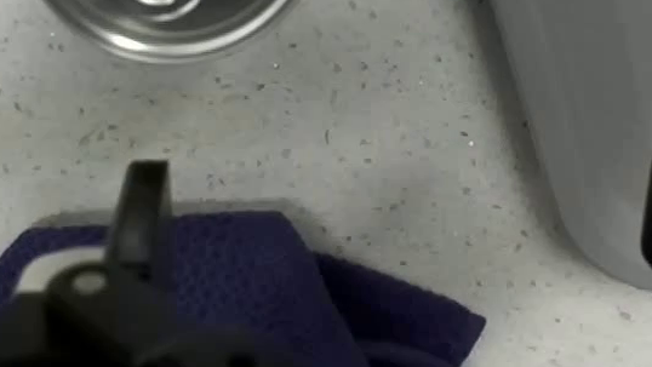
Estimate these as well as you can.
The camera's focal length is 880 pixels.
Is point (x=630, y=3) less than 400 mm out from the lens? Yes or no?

yes

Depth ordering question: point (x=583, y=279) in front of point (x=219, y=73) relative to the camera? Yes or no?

no

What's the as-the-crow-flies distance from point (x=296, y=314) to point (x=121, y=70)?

about 93 mm

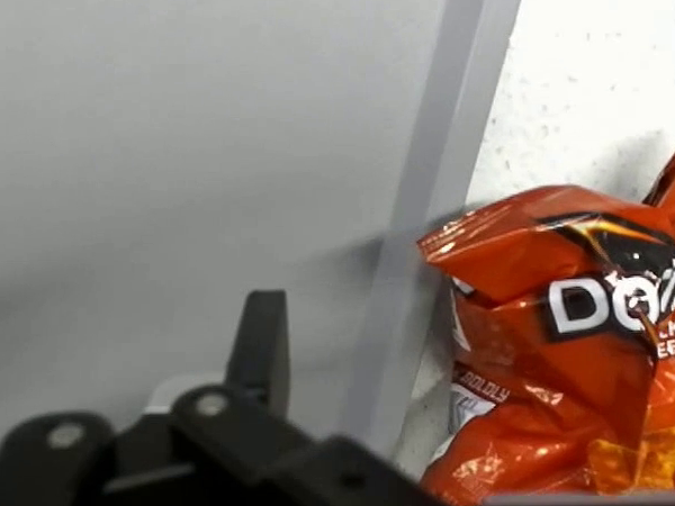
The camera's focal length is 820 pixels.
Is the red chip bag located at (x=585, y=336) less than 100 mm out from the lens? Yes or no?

no

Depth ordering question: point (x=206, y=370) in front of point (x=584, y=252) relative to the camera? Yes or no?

no

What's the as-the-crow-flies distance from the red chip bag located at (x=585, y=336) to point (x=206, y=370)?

about 133 mm

